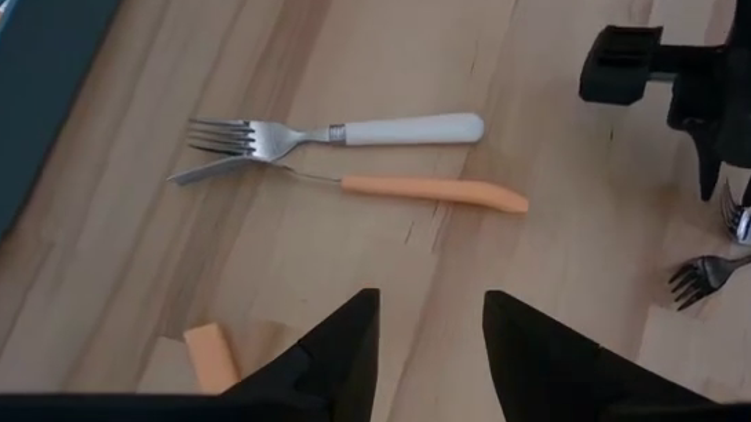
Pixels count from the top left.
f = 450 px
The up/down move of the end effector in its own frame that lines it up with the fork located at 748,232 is 4.1 centimetres down.
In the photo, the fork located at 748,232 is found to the right of the gripper.
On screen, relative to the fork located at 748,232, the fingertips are lower.
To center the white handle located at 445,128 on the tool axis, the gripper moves 1.8 centimetres right and 2.5 centimetres up.
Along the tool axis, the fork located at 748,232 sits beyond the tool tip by 18.0 centimetres.
